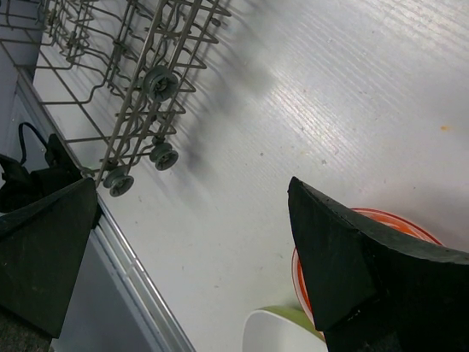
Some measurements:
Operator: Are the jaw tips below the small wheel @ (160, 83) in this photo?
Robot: Yes.
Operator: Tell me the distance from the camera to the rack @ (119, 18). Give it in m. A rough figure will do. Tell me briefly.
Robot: 0.46 m from the camera.
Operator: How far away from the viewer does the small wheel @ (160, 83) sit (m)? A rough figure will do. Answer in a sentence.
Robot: Its depth is about 0.29 m.
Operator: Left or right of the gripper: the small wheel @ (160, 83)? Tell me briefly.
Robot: Going by the photo, left.
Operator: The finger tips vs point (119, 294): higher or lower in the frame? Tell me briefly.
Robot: The finger tips are higher in the frame.
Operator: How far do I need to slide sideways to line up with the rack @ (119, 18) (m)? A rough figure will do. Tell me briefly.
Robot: Around 0.11 m left.
